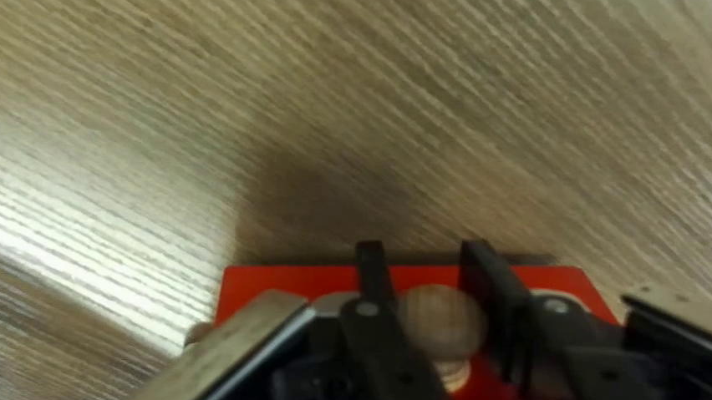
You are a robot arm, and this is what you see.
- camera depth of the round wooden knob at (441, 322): 14.6 cm
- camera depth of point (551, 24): 17.3 cm
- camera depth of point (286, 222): 20.1 cm
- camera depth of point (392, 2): 16.8 cm
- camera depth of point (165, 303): 21.5 cm
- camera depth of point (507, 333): 12.7 cm
